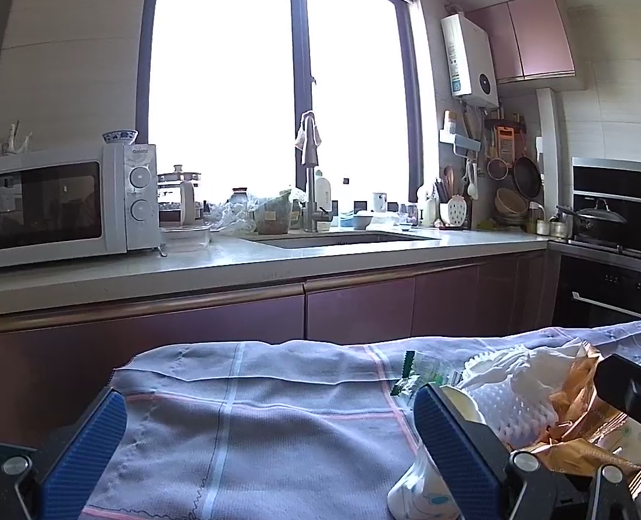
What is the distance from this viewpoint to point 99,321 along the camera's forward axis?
0.514 meters

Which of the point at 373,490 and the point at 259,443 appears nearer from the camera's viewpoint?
the point at 373,490

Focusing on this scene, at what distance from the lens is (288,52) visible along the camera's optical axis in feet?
4.624

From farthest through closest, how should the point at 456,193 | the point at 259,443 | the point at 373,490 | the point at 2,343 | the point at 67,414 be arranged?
the point at 456,193 → the point at 67,414 → the point at 2,343 → the point at 259,443 → the point at 373,490

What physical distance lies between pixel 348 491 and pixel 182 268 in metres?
0.486

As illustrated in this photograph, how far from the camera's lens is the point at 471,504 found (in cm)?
6.8

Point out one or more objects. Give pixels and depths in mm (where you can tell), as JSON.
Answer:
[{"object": "sink", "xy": [341, 240]}, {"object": "kitchen counter", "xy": [208, 272], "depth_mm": 621}, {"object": "upright cup", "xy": [421, 492], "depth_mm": 171}, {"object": "microwave", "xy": [62, 206], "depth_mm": 616}]

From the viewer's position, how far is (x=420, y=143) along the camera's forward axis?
1896mm

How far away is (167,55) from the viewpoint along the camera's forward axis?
1132mm

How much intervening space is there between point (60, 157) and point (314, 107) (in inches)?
45.84

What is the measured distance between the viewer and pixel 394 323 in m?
0.908

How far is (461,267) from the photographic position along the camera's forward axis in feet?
3.503

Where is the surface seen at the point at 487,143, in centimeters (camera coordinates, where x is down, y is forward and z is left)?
(-74.3, 201.0, -107.4)

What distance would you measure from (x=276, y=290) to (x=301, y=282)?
2.43 inches

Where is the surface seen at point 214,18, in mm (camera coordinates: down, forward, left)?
(-1027, 1206, 399)

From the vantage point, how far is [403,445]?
274 millimetres

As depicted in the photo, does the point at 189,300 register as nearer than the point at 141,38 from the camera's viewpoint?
Yes

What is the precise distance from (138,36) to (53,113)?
0.402m
